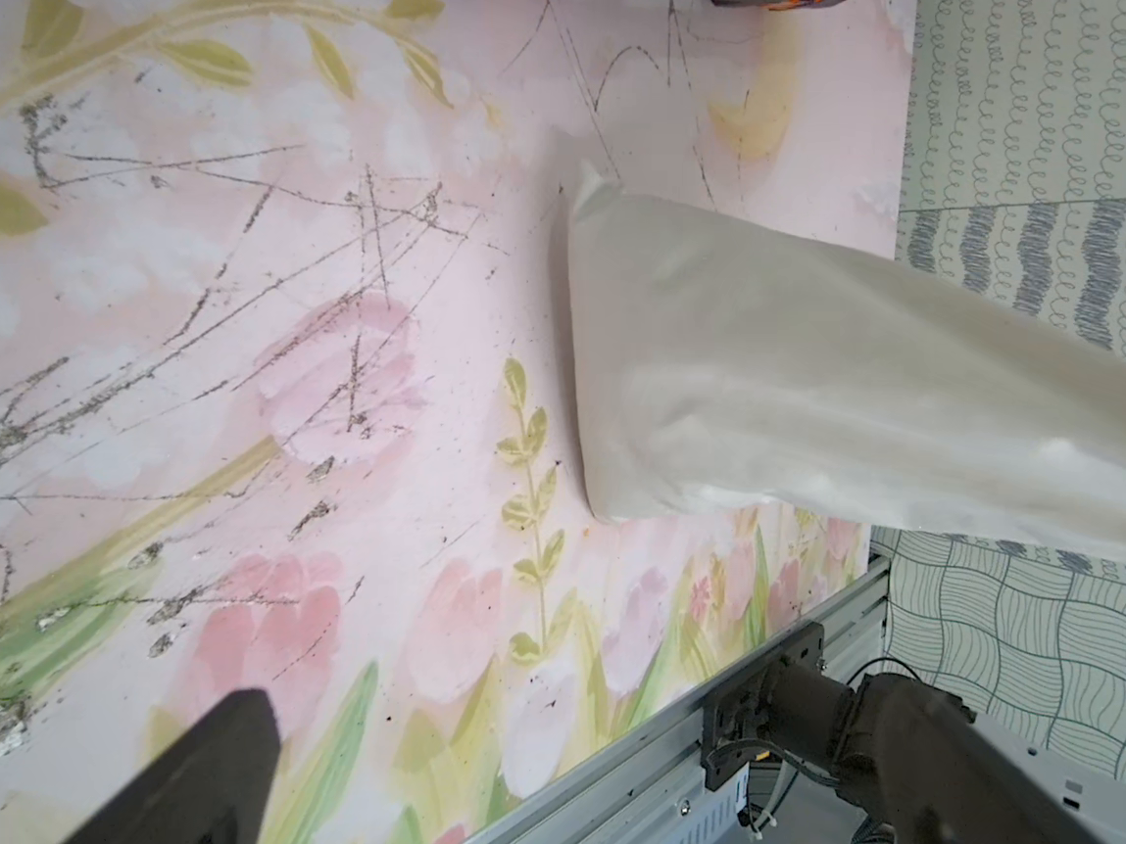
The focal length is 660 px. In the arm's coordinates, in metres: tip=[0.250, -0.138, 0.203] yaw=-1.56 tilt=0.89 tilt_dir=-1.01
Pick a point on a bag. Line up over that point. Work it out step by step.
Bag: pixel (768, 389)
Where the gripper would land: (177, 491)
Offset right in the image ≈ 0.186 m
Offset up in the image ≈ 0.027 m
Image right, in the arm's axes = (cos(yaw), sin(yaw)) = (cos(-1.56), sin(-1.56)) = (0.011, -1.000)
Image up, in the arm's axes = (-sin(yaw), cos(yaw)) = (1.000, 0.011)
Move = offset right × image right + offset up × image up = 0.186 × (0.011, -1.000) + 0.027 × (1.000, 0.011) = (0.029, -0.186) m
Target = tip + move = (0.250, -0.138) + (0.029, -0.186) = (0.279, -0.324) m
Distance to move = √(0.029² + (-0.186)²) = 0.188 m
Lined up to begin with (within 0.02 m)? 0.188 ≥ 0.02, so no
